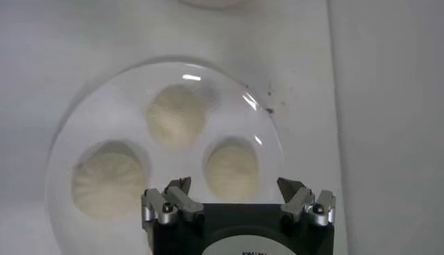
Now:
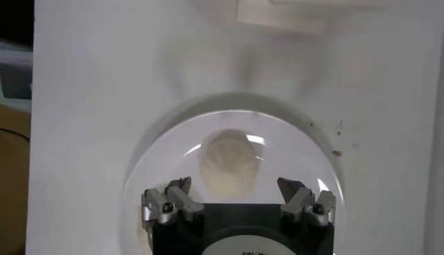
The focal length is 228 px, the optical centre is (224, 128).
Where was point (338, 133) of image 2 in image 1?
[269, 93]
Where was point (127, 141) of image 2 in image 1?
[59, 99]
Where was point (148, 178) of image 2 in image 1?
[86, 135]
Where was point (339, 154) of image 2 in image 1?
[272, 111]
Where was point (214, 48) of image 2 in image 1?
[155, 15]
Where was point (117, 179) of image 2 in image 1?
[44, 143]
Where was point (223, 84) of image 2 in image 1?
[164, 47]
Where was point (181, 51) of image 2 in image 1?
[121, 14]
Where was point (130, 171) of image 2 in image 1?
[61, 133]
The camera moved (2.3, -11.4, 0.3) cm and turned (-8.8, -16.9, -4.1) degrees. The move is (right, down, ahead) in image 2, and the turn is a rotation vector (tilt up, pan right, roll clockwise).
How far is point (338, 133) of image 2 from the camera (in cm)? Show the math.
Match in image 1: (269, 93)
Lens distortion: small
Without the rotation = (269, 93) rotated by (8.8, 16.9, 4.1) degrees = (353, 56)
Disparity in y = 56 - 133 = -77 px
Pixels from centre = 56 - 128 = -72 px
Depth = (focal length × move down - pixels from centre × move ahead) / disparity = (228 × (-11.4) - (-72) × 0.3) / (-77) = (-2599.2 - (-21.6)) / (-77) = -2577.6 / (-77) = 33.5 cm
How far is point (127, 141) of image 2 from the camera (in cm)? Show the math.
Match in image 1: (59, 99)
Lens distortion: small
Without the rotation = (59, 99) rotated by (8.8, 16.9, 4.1) degrees = (145, 61)
Disparity in y = 61 - 141 = -80 px
Pixels from centre = 61 - 128 = -67 px
Depth = (focal length × move down - pixels from centre × move ahead) / disparity = (228 × (-11.4) - (-67) × 0.3) / (-80) = (-2599.2 - (-20.1)) / (-80) = -2579.1 / (-80) = 32.2 cm
